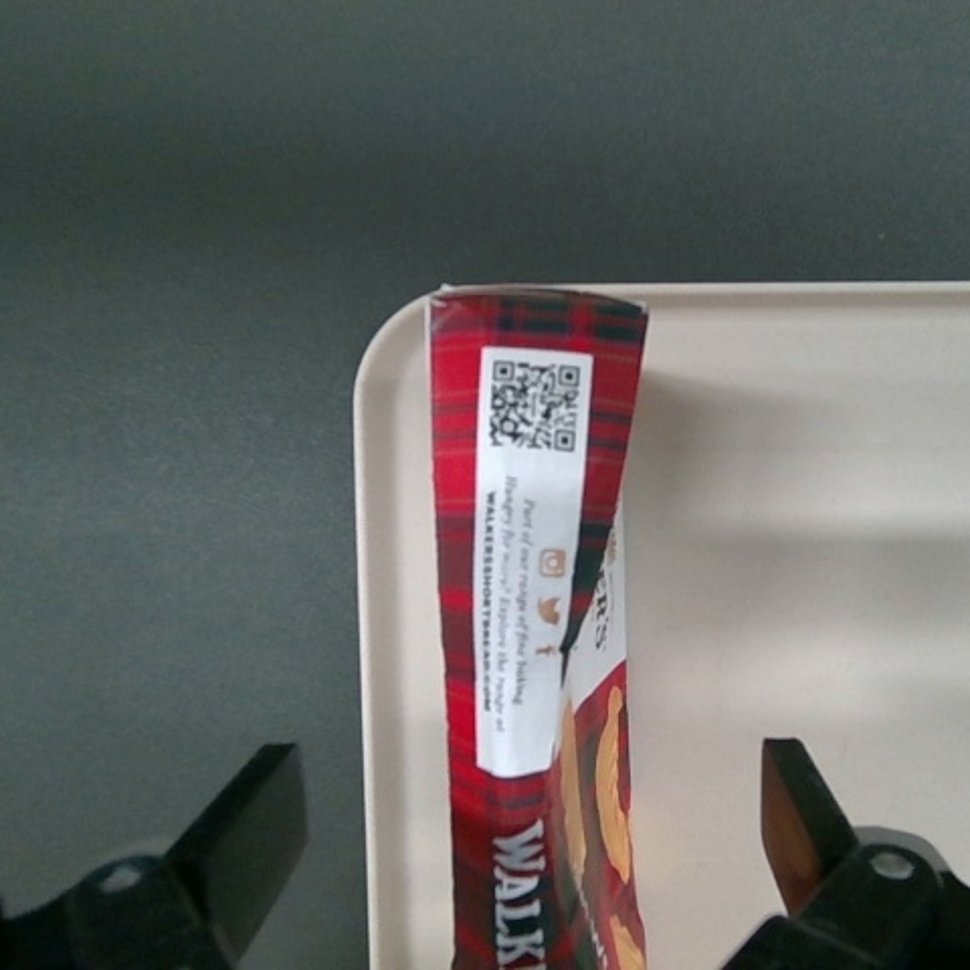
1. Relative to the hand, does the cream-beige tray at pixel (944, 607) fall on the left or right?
Right, judging by the image.
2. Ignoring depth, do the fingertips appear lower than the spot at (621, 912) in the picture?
No.
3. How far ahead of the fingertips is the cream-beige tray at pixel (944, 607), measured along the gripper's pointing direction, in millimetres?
About 80 mm.
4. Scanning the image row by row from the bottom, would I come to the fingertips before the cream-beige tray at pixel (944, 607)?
Yes.
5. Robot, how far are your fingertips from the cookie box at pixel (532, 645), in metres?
Around 0.059 m to the cookie box at pixel (532, 645).
